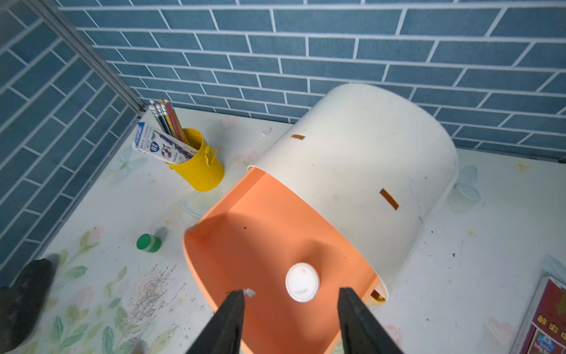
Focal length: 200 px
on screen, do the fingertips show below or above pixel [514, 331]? The fingertips appear above pixel [514, 331] in the 2D image.
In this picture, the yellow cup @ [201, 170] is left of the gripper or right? The answer is left.
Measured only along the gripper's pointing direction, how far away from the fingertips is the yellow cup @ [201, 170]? About 0.341 meters.
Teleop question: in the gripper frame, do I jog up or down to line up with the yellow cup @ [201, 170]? It's down.
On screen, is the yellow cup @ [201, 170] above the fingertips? Yes.
